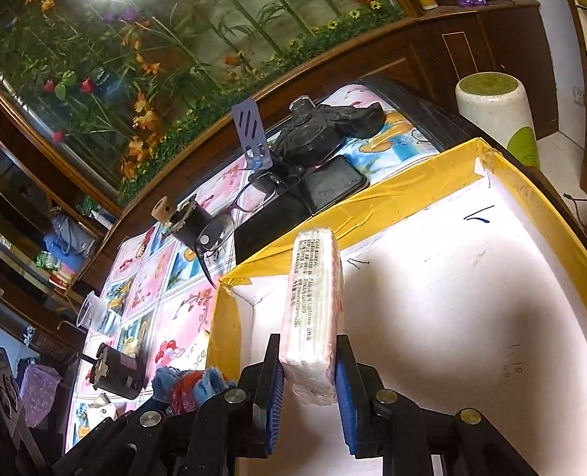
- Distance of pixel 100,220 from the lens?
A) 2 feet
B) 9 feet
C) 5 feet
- C
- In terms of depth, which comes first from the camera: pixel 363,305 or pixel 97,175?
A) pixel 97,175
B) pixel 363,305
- B
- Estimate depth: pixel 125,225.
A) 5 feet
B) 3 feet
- A
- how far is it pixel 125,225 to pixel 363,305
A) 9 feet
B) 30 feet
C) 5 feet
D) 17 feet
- C
